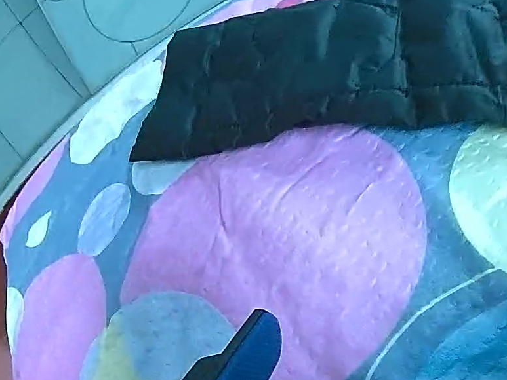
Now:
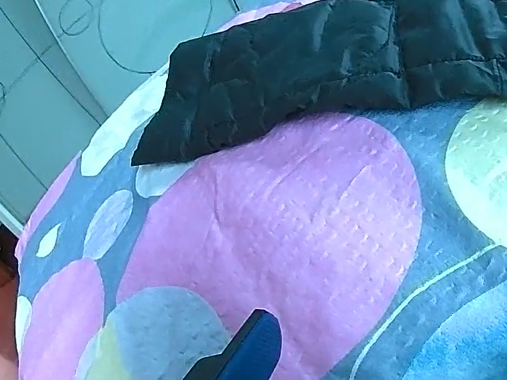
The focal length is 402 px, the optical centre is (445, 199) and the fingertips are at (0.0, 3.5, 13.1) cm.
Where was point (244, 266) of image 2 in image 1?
[255, 276]
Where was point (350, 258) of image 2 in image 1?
[360, 274]
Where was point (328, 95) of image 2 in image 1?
[336, 108]
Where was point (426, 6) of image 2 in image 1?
[432, 21]
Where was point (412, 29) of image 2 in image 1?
[418, 44]
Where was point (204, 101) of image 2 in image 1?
[205, 99]
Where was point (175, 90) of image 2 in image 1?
[173, 83]
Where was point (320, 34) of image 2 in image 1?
[325, 39]
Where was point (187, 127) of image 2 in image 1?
[189, 126]
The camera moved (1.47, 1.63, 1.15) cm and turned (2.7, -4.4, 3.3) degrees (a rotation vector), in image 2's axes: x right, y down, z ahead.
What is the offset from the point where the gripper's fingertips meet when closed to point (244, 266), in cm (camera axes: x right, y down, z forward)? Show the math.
In image 1: (255, 276)
Lens distortion: noticeable, but triangulation still works here
Corrected for the turn = (255, 276) rotated by (-2.7, 4.4, -3.3) degrees = (295, 303)
Parallax in x = 295 - 244 = 51 px
Pixels from centre = 295 - 445 = -150 px
Depth = (focal length * move right - pixels from centre * move ahead) / parallax = (402 * 1.47 - (-150) * 1.15) / 51 = (590.94 - (-172.5)) / 51 = 763.44 / 51 = 15.0 cm
Right of the camera ≈ -8.3 cm
Down from the camera ≈ 2.8 cm
Offset = (right, down, depth) - fingertips = (-8.3, 2.8, 15.0) - (0.0, 3.5, 13.1) = (-8.3, -0.7, 1.9) cm
Would the fingertips close on that exact spot? no
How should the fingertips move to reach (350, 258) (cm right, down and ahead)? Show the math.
In image 1: (360, 274)
Lens distortion: small
Corrected for the turn = (360, 274) rotated by (-2.7, 4.4, -3.3) degrees = (396, 297)
Parallax in x = 396 - 350 = 46 px
Pixels from centre = 396 - 445 = -49 px
Depth = (focal length * move right - pixels from centre * move ahead) / parallax = (402 * 1.47 - (-49) * 1.15) / 46 = (590.94 - (-56.35)) / 46 = 647.29 / 46 = 14.1 cm
Right of the camera = (x - centre x) * depth / focal length = (350 - 445) * 14.1 / 402 = -3.3 cm
Down from the camera = (y - centre y) * depth / focal length = (258 - 199) * 14.1 / 402 = 2.1 cm
Offset = (right, down, depth) - fingertips = (-3.3, 2.1, 14.1) - (0.0, 3.5, 13.1) = (-3.3, -1.4, 1.0) cm
Would the fingertips close on that exact spot? maybe
